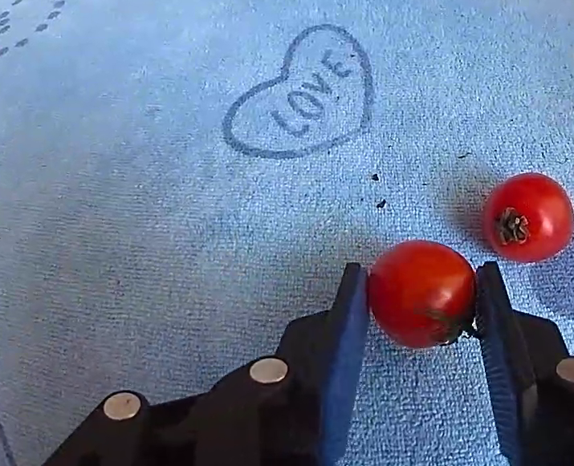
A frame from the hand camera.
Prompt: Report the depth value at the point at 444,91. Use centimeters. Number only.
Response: 19.2

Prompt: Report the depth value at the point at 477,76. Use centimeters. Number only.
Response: 19.6

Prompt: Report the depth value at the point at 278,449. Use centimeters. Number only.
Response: 7.2

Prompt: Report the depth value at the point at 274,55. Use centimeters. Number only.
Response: 21.3

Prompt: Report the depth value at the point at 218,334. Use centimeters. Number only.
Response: 14.4

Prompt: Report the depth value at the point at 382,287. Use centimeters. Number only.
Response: 11.6

